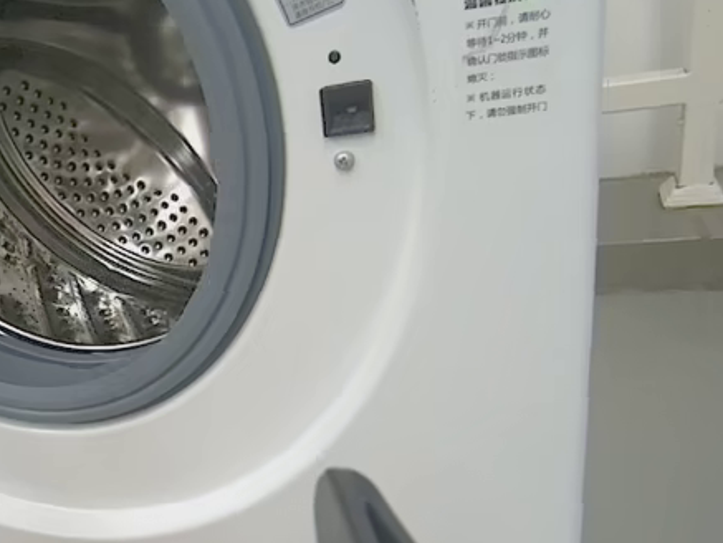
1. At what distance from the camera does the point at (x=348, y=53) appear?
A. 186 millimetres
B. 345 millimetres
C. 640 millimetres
B
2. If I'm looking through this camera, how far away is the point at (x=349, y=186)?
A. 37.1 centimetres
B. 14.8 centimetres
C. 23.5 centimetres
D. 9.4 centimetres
A
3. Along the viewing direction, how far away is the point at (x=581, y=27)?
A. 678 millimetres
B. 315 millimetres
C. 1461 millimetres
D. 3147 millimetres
B
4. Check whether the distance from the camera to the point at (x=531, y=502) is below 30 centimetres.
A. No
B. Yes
A
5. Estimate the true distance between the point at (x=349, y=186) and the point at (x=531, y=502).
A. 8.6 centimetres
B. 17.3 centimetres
B
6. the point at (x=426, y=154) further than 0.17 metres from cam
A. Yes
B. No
A
